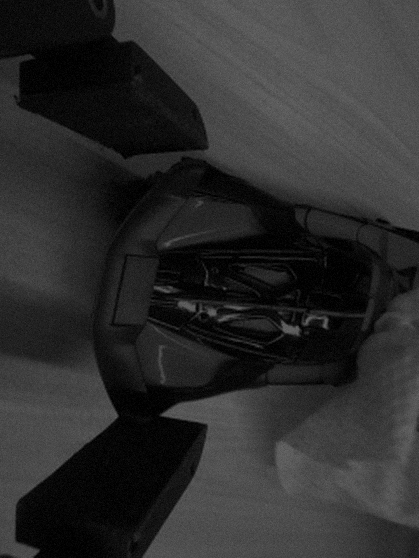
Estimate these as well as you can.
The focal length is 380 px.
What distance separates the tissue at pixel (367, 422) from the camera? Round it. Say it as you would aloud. Thirteen centimetres
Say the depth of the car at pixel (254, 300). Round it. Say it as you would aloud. Nine centimetres
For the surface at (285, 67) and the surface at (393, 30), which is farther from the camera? The surface at (393, 30)
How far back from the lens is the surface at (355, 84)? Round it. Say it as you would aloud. Fifteen centimetres
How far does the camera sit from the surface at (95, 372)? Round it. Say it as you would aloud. Twelve centimetres
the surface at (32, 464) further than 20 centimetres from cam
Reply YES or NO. NO
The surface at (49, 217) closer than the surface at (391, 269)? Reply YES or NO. YES
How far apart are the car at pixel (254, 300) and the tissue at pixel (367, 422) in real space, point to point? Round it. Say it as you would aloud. Seven centimetres
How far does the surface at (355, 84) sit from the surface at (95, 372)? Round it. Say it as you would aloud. Fifteen centimetres
